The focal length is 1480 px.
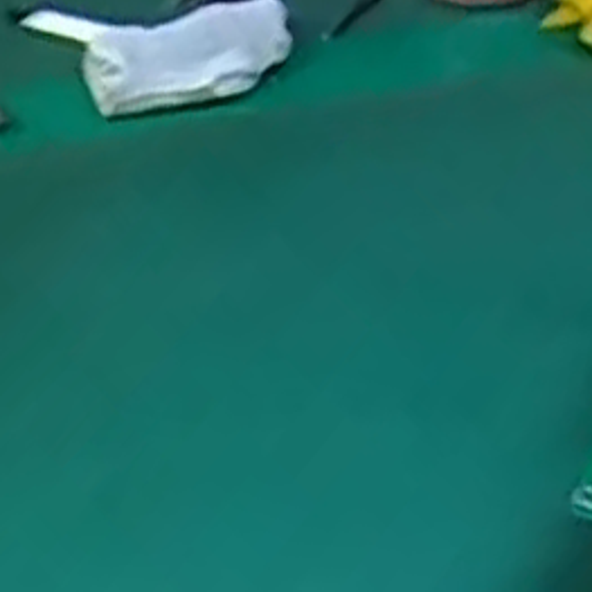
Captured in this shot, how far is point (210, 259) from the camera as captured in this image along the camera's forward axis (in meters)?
0.864

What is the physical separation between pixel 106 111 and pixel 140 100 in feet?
0.072

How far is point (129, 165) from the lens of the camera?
2.943ft

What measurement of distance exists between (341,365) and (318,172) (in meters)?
0.130

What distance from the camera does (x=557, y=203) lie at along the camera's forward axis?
32.29 inches

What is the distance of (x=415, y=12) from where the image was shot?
960 mm

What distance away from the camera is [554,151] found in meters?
0.848

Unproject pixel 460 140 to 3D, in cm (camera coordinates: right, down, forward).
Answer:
(9.6, -9.0, 86.8)

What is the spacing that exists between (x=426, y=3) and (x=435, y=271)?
0.237 m

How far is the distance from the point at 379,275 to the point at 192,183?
0.448 feet

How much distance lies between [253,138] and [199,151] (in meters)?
0.033

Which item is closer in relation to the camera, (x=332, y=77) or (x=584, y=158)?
(x=584, y=158)

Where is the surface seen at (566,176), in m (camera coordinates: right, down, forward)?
(0.152, -0.067, 0.837)

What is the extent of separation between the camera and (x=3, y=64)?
3.122 feet

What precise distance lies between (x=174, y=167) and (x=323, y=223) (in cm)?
10.4

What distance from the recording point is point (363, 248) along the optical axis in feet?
2.705

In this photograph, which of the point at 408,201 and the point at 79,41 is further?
the point at 79,41

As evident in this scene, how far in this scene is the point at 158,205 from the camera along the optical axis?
882mm

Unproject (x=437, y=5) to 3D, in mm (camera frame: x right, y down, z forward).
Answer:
(91, -185, 966)

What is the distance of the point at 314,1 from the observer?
1.067m
